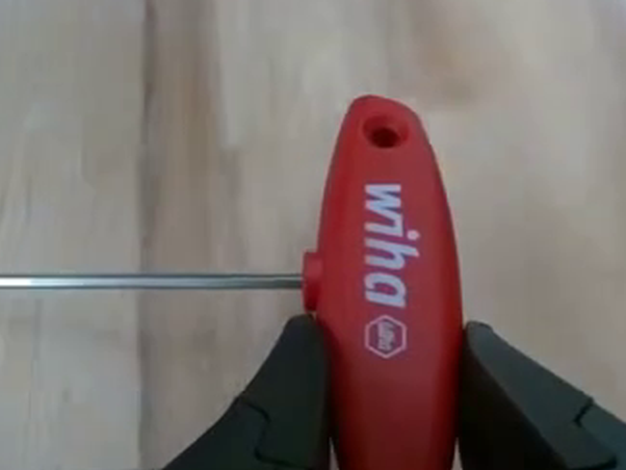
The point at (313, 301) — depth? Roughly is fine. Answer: roughly 11 cm
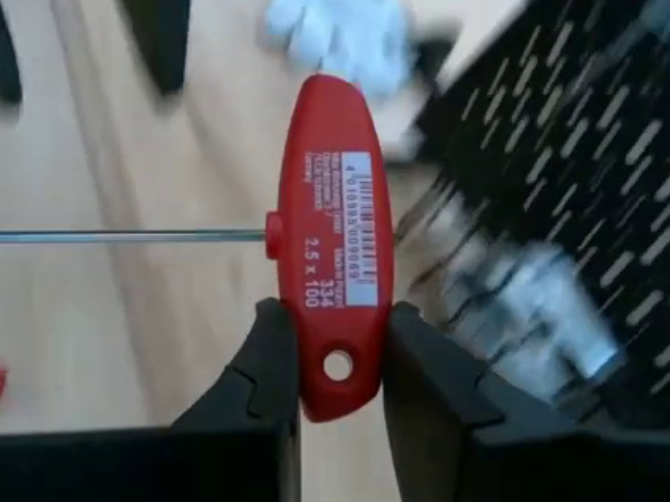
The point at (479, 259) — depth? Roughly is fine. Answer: roughly 33 cm
